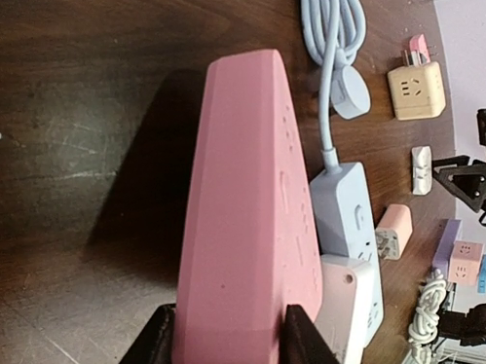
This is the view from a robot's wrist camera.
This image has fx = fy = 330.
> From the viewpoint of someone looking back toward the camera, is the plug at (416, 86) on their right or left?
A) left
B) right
A) left
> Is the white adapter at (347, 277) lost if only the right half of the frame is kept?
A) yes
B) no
B) no
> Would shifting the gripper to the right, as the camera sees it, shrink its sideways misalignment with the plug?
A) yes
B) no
A) yes
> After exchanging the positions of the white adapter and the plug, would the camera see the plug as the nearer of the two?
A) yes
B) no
A) yes
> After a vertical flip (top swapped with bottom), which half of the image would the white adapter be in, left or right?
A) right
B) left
A) right
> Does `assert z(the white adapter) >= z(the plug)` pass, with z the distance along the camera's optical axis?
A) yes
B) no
B) no
